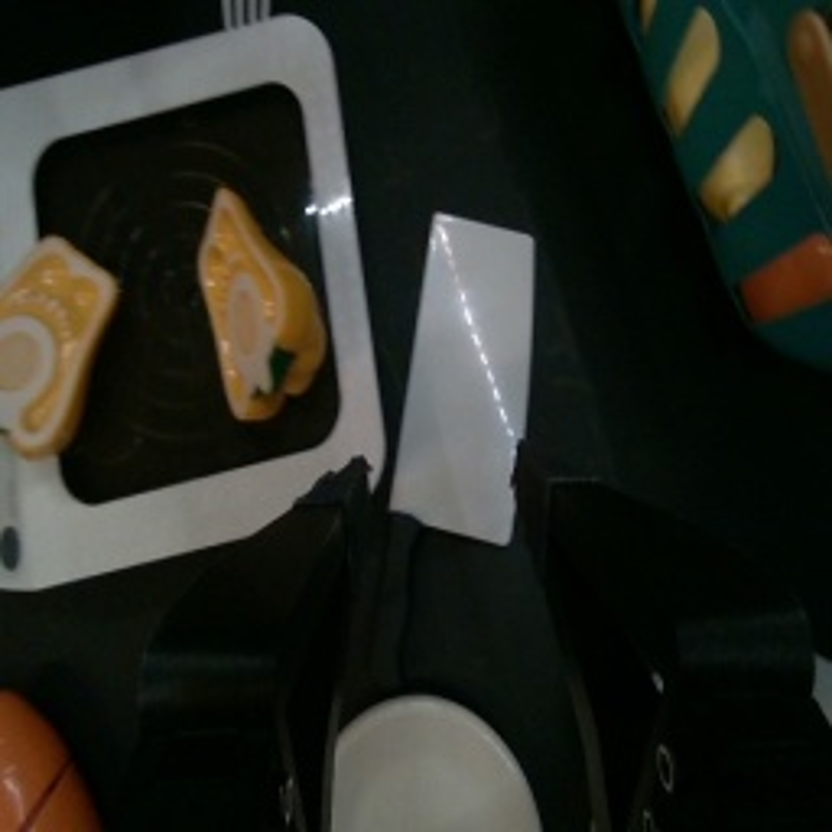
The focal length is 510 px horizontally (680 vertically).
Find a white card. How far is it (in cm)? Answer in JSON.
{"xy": [472, 375], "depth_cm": 20.8}
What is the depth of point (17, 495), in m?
0.193
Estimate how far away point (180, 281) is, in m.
0.204
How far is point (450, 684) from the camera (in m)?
0.201
